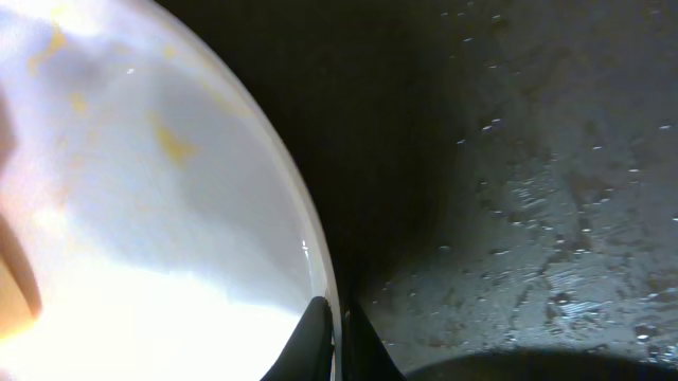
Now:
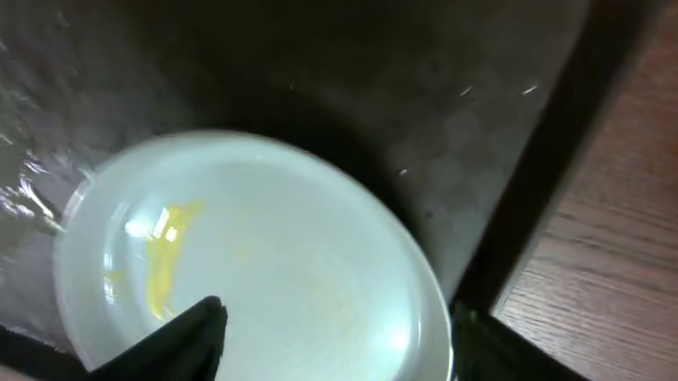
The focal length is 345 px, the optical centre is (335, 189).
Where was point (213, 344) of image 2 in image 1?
on the gripper
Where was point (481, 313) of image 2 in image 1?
on the gripper
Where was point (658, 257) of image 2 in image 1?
out of view
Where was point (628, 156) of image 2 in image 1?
out of view
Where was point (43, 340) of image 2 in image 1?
out of view
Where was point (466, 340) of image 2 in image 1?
on the gripper
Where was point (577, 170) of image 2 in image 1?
out of view
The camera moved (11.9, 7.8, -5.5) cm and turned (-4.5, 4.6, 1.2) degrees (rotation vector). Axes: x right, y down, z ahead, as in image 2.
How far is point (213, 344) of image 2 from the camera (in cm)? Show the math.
In image 1: it moves with the camera, so can't triangulate
Depth ≈ 8.8 cm
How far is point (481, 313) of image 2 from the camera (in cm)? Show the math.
In image 1: it moves with the camera, so can't triangulate
Depth ≈ 8.1 cm
